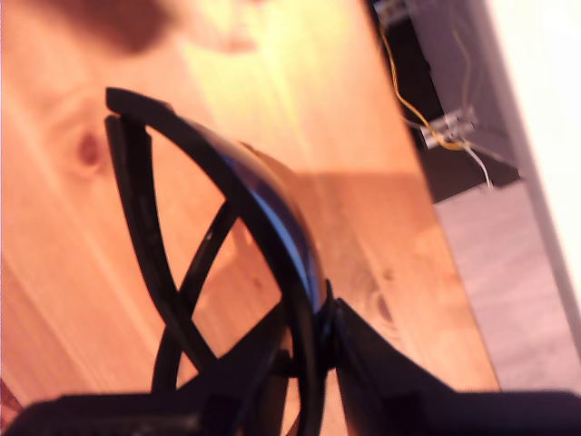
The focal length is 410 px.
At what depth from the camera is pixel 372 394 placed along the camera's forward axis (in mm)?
81

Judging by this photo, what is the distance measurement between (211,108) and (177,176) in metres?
0.040

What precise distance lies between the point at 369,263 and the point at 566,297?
114 mm

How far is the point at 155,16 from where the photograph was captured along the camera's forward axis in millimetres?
192

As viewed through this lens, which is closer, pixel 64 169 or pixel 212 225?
pixel 212 225

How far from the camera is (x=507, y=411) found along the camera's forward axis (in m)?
0.053

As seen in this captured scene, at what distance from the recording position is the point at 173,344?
13.1 cm

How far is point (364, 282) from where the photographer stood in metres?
0.229

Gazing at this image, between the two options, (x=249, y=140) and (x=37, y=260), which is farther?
(x=37, y=260)

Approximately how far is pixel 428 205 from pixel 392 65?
2.028 ft

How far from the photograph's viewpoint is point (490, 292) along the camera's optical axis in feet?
3.532

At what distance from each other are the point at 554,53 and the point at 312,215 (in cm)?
13.6

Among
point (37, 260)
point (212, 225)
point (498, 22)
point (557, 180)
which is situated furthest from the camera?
point (37, 260)

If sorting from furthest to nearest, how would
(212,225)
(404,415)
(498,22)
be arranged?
(498,22) > (212,225) > (404,415)

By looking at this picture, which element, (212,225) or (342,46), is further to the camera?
(342,46)

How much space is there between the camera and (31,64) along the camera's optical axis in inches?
7.85

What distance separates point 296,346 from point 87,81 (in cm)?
17.4

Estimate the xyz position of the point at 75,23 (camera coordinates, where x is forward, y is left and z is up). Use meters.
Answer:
(0.194, 0.104, 0.094)

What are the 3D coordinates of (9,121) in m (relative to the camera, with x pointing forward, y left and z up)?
(0.207, 0.145, 0.051)

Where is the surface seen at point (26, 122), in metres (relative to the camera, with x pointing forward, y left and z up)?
(0.207, 0.136, 0.051)

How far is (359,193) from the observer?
214 millimetres

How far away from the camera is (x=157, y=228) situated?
0.399 feet

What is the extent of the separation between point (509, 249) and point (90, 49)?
3.511ft
